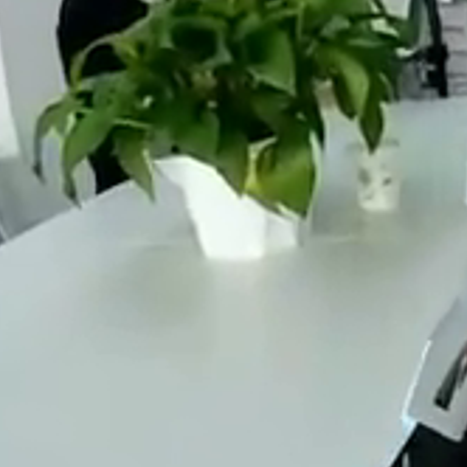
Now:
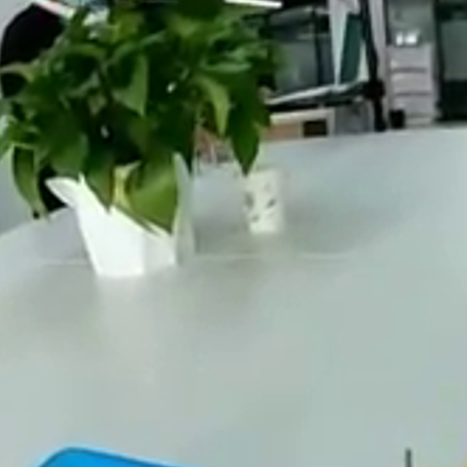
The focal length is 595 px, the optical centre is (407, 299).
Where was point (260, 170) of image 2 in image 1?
[385, 147]
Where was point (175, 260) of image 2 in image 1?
[296, 241]
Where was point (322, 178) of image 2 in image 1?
[410, 149]
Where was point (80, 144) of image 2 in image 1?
[208, 124]
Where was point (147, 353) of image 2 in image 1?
[307, 350]
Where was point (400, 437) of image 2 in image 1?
out of view
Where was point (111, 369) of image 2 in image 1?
[272, 371]
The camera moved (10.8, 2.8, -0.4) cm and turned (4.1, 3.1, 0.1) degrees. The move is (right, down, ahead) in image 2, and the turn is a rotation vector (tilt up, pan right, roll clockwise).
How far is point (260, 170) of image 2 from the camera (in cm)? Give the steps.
In image 1: (385, 147)
Lens distortion: too large to triangulate
Depth: about 71.2 cm
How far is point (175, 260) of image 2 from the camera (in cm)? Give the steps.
In image 1: (296, 241)
Lens distortion: too large to triangulate
Depth: about 65.8 cm
